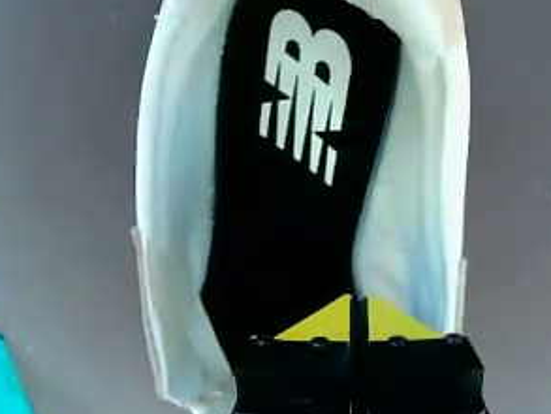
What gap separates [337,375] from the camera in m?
0.08

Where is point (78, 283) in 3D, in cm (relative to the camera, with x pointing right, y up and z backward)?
(-13.3, -5.4, -23.9)

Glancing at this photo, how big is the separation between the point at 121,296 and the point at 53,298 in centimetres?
6.6

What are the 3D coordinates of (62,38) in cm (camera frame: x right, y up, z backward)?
(-11.5, 7.9, -17.2)

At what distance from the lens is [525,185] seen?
0.566 feet

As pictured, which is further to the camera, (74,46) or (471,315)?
(471,315)

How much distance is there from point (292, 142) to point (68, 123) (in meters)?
0.13

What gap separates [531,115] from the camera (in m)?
0.16

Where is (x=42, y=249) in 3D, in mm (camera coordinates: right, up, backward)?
(-157, -33, -233)

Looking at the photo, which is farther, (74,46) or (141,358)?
(141,358)

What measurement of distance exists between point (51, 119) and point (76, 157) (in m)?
0.03

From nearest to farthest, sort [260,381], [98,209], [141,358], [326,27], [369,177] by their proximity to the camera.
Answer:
[260,381] → [326,27] → [369,177] → [98,209] → [141,358]

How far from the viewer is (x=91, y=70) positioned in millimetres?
177

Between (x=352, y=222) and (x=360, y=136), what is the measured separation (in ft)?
0.10

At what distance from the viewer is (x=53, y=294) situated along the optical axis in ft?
0.82

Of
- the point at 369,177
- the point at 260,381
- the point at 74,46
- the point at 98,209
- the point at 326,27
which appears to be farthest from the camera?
the point at 98,209

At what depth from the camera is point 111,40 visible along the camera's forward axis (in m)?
0.17

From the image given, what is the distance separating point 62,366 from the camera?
290mm

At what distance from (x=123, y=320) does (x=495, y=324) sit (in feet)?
0.78

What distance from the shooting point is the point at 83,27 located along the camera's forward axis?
168mm

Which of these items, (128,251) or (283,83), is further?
(128,251)

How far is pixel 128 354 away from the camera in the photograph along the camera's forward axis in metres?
0.26

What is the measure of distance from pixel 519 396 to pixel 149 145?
311 mm
